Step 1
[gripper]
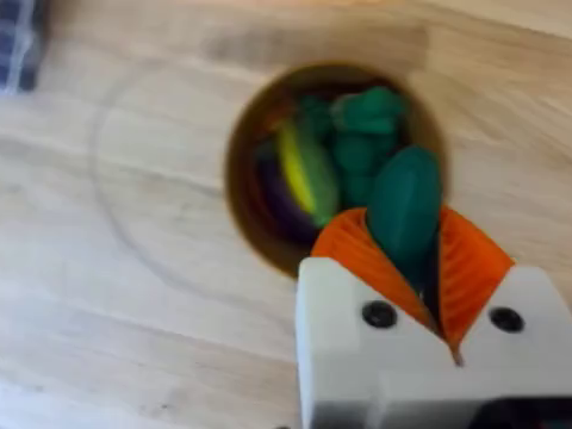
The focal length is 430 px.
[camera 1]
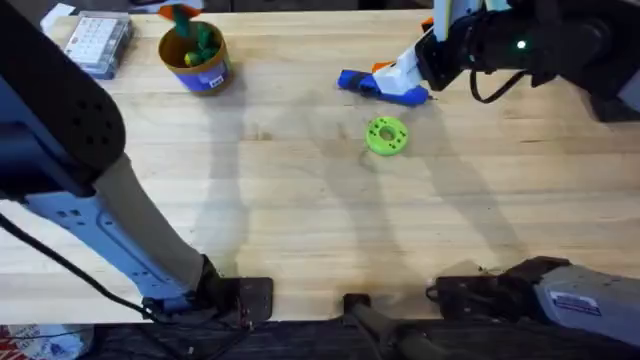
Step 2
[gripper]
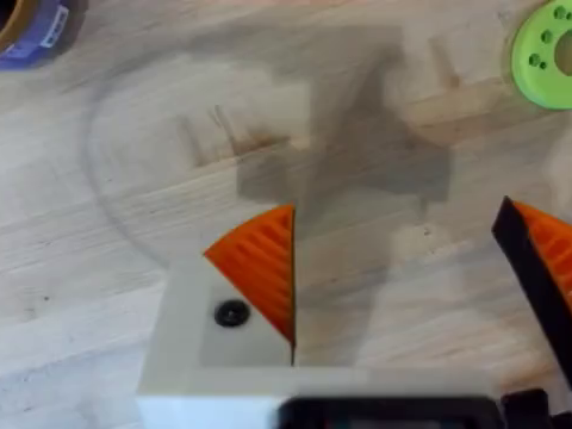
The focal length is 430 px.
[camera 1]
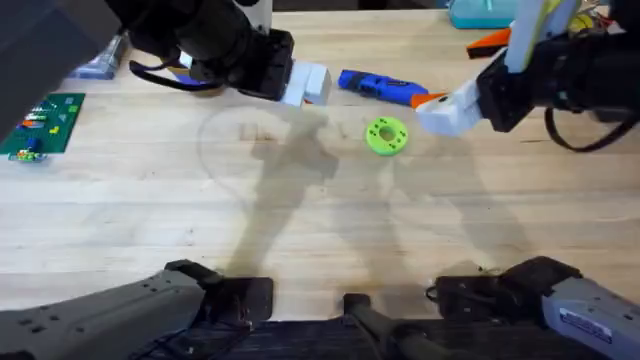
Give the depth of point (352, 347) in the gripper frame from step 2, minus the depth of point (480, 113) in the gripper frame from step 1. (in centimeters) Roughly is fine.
6 centimetres
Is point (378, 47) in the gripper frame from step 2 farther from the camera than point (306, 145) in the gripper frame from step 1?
yes
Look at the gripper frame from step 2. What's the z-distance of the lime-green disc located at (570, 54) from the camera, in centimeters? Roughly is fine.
37 centimetres
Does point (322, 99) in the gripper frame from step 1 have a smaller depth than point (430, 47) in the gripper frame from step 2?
yes
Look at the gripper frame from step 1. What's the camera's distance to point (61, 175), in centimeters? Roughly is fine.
36 centimetres
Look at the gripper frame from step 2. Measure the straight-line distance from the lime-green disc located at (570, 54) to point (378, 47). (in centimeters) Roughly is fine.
16 centimetres
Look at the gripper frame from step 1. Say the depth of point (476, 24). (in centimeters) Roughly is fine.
34 centimetres
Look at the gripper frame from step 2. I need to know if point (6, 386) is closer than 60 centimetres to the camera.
yes
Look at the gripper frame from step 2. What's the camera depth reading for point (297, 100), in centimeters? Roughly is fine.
38 centimetres
